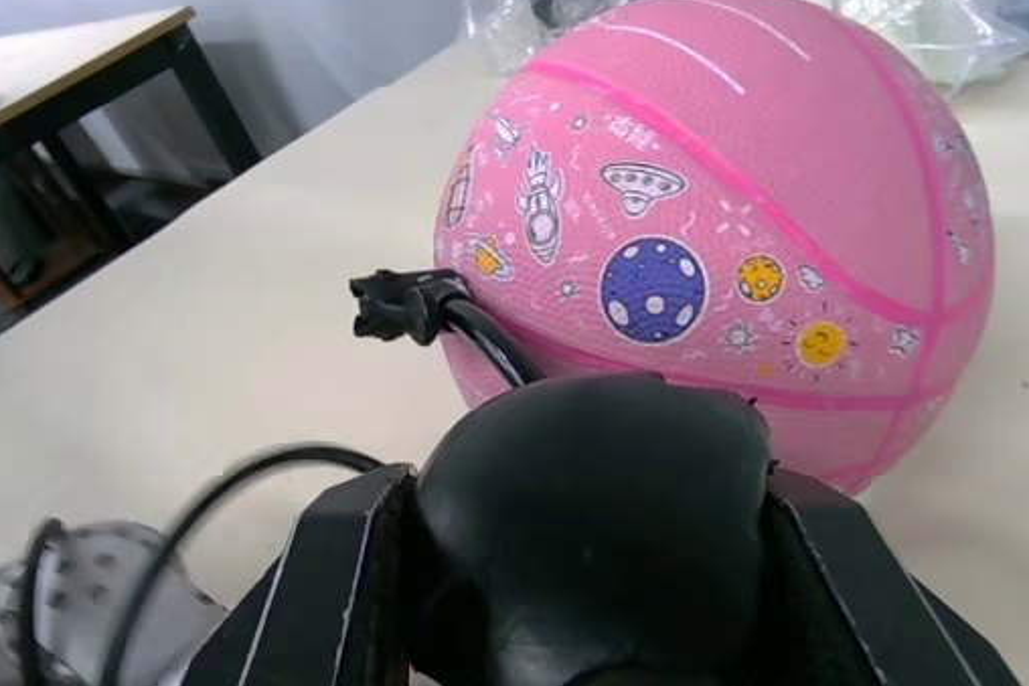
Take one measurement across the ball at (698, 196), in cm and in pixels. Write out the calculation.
True size ≈ 16.2 cm
Opposite edges: (486, 112), (987, 310)
Size in pixels = √((987 - 486)² + (310 - 112)²) = 539 px
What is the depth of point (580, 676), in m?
0.067
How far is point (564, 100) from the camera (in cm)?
22.4
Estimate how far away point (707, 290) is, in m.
0.203
